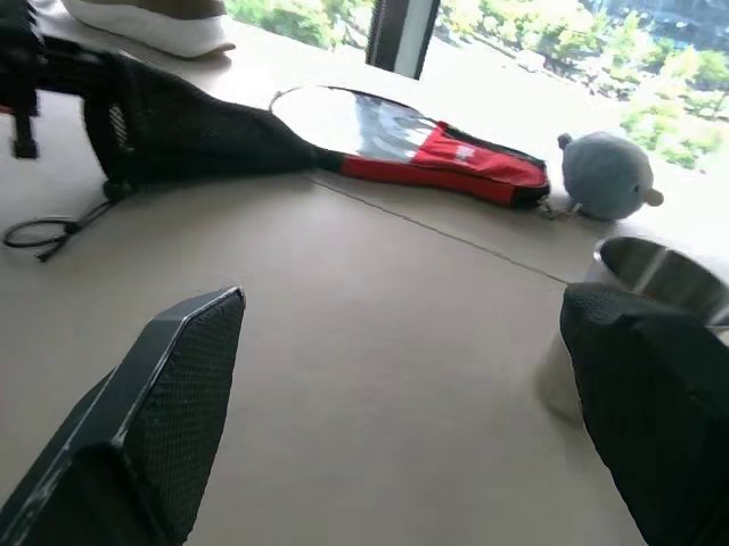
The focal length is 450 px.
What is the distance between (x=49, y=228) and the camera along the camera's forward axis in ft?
0.821

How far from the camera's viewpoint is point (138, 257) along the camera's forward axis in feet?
0.813

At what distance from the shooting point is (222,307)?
88 millimetres

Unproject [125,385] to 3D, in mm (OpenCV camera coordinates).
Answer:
(-32, 15, 62)

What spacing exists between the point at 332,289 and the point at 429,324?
0.059m

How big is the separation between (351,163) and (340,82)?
0.253 meters

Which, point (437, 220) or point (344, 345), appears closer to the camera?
point (344, 345)

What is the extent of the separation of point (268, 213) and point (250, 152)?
5.0 cm

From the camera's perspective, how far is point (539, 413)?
22.2 centimetres

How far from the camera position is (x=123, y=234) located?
259 mm

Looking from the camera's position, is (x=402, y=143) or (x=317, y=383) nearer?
(x=317, y=383)

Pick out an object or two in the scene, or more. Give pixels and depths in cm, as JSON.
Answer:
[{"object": "small grey plush", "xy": [606, 175], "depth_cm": 37.7}]

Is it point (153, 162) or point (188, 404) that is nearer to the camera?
point (188, 404)

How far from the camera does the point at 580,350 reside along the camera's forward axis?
8.8 centimetres

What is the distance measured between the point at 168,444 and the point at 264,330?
0.165 m

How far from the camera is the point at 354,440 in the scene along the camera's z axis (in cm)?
19.2

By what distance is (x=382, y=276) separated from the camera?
281mm

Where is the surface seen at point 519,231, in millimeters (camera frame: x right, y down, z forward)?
(132, -35, 369)
